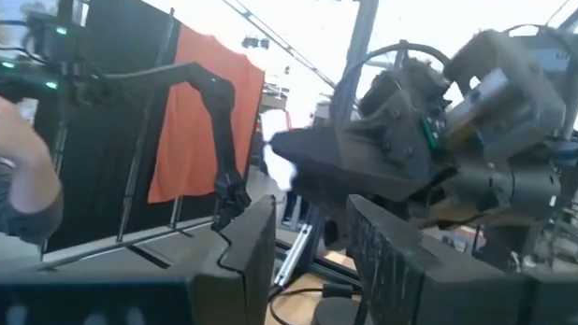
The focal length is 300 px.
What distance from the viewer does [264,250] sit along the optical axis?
7.8cm

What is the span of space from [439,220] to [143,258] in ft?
9.169

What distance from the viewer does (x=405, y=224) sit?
0.263 feet

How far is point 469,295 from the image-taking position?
0.165 ft

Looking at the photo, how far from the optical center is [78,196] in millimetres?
2374

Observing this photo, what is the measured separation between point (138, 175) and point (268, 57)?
2.094 metres

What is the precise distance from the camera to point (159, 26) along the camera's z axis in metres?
2.843

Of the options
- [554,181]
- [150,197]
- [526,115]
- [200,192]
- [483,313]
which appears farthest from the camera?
[200,192]

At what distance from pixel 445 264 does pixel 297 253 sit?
0.658 metres

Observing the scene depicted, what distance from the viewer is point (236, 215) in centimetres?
88.2

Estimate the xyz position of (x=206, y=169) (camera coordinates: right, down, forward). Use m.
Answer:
(-0.951, 0.080, 3.492)

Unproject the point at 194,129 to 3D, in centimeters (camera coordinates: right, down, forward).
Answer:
(-103.5, -36.3, 330.7)

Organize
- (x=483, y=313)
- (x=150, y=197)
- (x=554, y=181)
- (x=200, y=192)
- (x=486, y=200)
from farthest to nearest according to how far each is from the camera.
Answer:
(x=200, y=192)
(x=150, y=197)
(x=554, y=181)
(x=486, y=200)
(x=483, y=313)

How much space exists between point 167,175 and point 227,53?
151.3cm

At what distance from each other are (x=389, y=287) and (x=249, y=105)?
3.729m

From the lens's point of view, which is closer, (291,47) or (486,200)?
(486,200)

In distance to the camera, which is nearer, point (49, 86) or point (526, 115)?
point (526, 115)

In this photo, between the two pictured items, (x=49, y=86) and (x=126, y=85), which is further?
(x=126, y=85)

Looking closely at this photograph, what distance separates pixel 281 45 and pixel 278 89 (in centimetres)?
55.5

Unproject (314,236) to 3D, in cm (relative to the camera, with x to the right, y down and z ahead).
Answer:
(6.3, 18.1, 74.2)

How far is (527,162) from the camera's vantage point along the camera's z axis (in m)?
0.194

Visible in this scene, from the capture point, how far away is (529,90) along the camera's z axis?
14.2cm

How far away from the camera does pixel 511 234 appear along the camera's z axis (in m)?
0.241
